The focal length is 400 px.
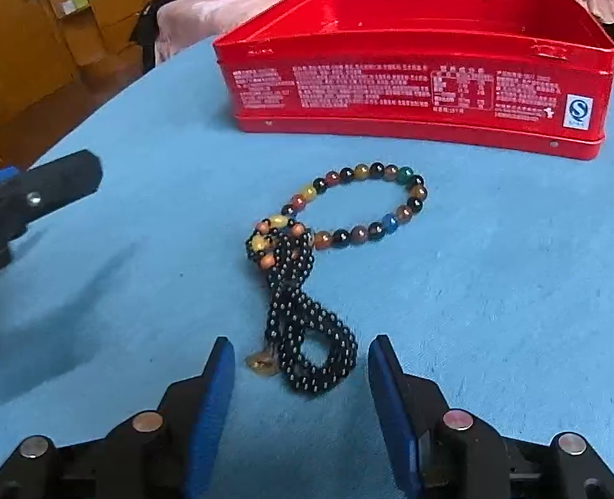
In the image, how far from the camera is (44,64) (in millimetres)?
2599

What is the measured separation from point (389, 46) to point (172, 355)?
0.184 meters

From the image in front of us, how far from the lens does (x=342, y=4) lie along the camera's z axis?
1.219 feet

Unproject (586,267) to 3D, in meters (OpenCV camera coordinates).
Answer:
(0.119, 0.008, 0.138)

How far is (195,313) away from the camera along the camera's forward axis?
166mm

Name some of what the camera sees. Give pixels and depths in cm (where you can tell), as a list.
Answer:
- red tin (418, 89): 19.8 cm
- black bead strand (305, 328)

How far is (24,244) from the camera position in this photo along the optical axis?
0.241 meters

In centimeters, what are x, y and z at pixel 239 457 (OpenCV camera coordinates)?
(-2.2, 7.0, 11.9)

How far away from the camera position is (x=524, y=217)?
0.541 feet

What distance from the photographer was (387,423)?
0.285ft

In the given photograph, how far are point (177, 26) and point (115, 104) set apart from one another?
1.142 meters

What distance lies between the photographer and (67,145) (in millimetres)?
355

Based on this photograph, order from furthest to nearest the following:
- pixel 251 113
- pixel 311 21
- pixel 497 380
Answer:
1. pixel 311 21
2. pixel 251 113
3. pixel 497 380

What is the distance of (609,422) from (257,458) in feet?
0.397

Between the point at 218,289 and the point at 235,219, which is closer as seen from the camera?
the point at 218,289

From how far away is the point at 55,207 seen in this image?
125 millimetres

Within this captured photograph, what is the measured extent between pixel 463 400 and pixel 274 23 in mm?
305

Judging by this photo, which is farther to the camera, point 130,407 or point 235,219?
point 235,219
